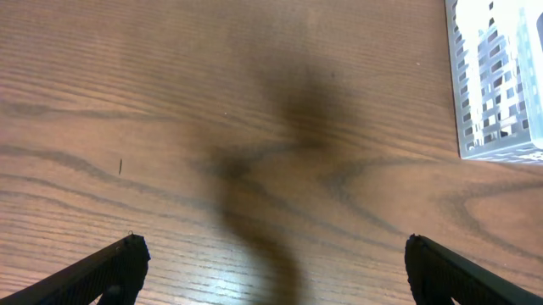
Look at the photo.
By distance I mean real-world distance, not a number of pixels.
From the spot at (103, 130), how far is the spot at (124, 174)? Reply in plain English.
About 1.9 inches apart.

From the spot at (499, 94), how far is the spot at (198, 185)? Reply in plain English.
About 9.8 inches apart.

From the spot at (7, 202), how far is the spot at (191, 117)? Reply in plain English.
About 6.7 inches apart.

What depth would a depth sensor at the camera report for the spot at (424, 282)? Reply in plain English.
The depth is 3.3 inches.

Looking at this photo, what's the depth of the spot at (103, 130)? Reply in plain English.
Estimated at 9.8 inches.

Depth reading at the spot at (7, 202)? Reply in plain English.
It's roughly 9.1 inches from the lens.

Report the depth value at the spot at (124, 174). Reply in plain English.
Its depth is about 9.5 inches.

